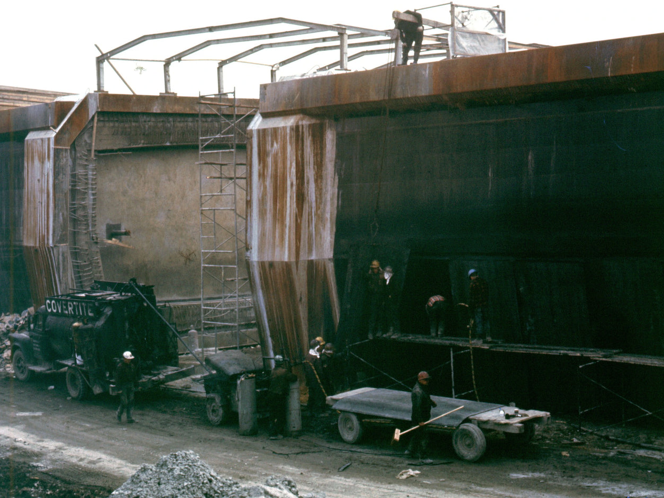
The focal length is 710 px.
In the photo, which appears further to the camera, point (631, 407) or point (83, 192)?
point (83, 192)

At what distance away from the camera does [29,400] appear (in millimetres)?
17143

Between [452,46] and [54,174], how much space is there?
12.8 m

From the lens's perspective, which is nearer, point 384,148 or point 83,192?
point 384,148

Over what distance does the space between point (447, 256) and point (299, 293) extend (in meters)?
3.69

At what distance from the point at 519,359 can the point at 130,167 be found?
48.7 ft

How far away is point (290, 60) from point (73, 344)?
11352mm

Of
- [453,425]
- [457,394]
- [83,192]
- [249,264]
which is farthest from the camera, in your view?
[83,192]

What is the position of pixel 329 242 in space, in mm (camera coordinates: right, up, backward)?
(-51, 160, -16644)

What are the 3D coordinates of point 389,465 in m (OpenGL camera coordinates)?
(0.92, -3.48, -11.49)

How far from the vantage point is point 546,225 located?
45.9ft

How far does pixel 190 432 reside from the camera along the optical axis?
46.3 feet

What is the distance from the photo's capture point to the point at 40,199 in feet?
73.9

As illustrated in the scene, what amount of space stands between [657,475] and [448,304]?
559 cm

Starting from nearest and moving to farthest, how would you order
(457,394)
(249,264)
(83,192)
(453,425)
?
(453,425), (457,394), (249,264), (83,192)

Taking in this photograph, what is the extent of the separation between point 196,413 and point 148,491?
265 inches

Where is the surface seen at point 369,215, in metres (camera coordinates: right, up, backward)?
(0.84, 0.75, -16.12)

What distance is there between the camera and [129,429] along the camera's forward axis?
14399 millimetres

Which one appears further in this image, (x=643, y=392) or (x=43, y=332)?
(x=43, y=332)

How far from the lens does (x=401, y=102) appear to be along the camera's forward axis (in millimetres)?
15282

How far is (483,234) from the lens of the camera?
48.2 ft

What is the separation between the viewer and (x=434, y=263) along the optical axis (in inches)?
604

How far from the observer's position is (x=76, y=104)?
72.1 ft
